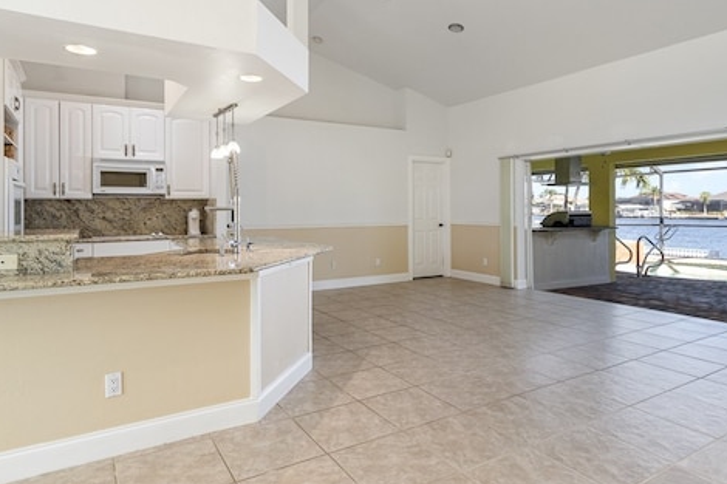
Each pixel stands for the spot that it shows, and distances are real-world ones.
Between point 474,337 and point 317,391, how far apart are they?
1.86 meters

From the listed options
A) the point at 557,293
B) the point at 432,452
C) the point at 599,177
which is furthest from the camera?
the point at 599,177

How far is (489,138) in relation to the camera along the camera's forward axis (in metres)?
6.96

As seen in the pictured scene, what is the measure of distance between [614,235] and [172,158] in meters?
7.19

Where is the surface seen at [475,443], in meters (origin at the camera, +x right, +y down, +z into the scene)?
(0.59, 1.05, 2.38)

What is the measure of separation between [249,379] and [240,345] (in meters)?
0.21

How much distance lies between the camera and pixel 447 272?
793 centimetres

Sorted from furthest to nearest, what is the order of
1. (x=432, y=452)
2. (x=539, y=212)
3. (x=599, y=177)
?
(x=539, y=212), (x=599, y=177), (x=432, y=452)

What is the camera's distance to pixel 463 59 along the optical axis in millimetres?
6093

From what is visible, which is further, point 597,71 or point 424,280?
point 424,280

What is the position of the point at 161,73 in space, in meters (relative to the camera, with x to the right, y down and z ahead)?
(-1.22, -1.02, 2.61)

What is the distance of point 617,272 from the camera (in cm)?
884

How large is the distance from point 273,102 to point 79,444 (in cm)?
245

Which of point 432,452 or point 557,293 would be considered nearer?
point 432,452

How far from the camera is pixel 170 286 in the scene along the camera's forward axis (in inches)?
91.3

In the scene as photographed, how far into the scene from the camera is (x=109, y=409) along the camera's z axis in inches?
86.9

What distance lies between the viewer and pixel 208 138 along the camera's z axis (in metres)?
5.27

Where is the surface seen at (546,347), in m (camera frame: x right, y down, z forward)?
(1.63, 0.93, 4.01)

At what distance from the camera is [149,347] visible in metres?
2.29

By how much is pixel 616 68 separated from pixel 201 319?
5.43 meters

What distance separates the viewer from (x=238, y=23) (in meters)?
2.26

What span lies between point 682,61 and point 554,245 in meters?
3.22

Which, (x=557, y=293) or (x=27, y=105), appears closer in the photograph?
(x=27, y=105)
